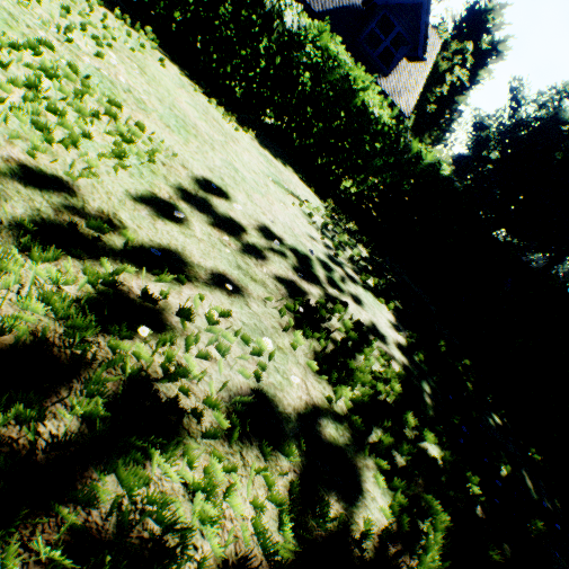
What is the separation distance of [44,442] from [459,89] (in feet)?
203

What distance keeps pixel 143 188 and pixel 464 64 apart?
186ft

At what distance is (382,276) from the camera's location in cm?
657

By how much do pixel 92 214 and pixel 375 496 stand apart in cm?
242

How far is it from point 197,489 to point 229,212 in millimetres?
2728

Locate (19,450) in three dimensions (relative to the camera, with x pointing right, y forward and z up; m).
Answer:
(-0.85, 1.16, -0.54)

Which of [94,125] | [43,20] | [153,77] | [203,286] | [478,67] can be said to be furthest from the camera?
[478,67]

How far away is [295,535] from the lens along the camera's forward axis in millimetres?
1566

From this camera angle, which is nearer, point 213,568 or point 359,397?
point 213,568

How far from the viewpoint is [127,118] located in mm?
3537

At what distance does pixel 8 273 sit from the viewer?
62.7 inches

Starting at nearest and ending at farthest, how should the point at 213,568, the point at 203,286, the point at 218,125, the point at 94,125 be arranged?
the point at 213,568 → the point at 203,286 → the point at 94,125 → the point at 218,125

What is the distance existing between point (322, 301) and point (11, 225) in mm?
2482

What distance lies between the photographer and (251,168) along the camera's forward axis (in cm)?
530

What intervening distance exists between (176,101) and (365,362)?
4.20m

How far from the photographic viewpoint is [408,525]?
2110 millimetres

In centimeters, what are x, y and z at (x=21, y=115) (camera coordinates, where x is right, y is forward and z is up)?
(-174, 241, 112)

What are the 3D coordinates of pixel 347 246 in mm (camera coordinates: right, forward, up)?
(1096, 6258, 659)

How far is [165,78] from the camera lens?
5362mm

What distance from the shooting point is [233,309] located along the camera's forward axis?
8.13 ft

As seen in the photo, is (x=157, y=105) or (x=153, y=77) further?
(x=153, y=77)

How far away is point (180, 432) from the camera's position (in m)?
1.48

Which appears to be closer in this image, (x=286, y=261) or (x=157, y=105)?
(x=286, y=261)
